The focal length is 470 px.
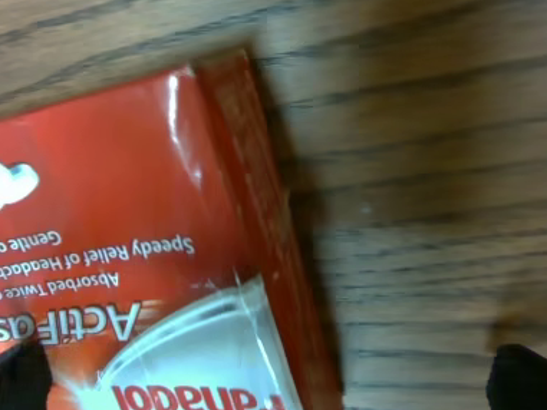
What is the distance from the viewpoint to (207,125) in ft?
0.242

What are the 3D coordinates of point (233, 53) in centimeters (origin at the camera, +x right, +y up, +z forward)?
(-0.8, 2.9, 8.8)

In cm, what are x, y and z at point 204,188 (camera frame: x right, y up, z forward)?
(-1.1, 0.3, 7.7)

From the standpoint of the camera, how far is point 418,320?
0.346 ft

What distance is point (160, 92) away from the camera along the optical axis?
0.074 metres

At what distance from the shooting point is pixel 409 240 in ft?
0.321

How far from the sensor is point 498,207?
93 millimetres

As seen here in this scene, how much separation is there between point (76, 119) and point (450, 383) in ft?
0.327

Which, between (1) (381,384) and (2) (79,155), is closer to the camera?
(2) (79,155)

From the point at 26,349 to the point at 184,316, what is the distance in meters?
0.032

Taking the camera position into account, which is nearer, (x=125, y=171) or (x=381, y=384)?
(x=125, y=171)

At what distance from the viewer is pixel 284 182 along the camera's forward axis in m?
0.097

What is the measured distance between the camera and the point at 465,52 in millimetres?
83

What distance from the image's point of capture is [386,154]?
9.2 centimetres

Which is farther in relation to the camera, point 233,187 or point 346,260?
point 346,260

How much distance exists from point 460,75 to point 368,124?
18mm

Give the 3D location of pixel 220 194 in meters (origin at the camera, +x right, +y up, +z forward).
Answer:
(-0.009, 0.002, 0.077)

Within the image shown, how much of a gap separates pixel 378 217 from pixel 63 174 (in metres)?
0.061

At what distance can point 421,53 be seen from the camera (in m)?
0.084
